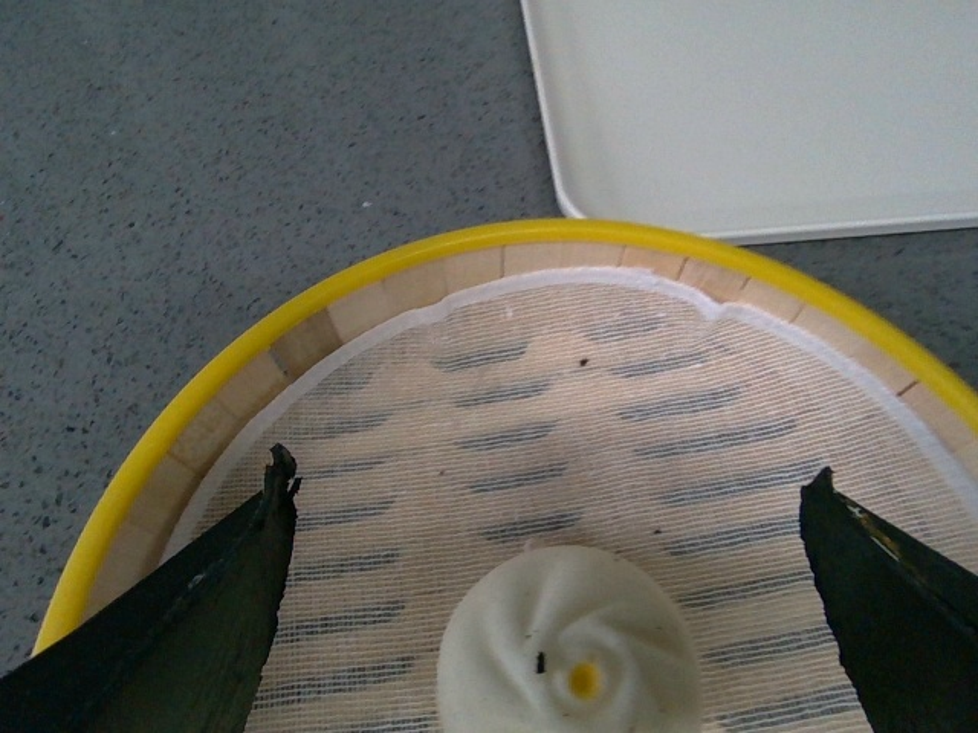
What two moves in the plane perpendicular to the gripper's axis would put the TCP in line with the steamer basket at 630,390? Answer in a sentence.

The alignment correction needed for the steamer basket at 630,390 in the gripper's frame is 3.3 cm right and 2.5 cm down.

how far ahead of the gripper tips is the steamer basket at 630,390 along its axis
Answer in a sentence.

The fingertips would draw level with the steamer basket at 630,390 after a forward move of 7.8 cm.

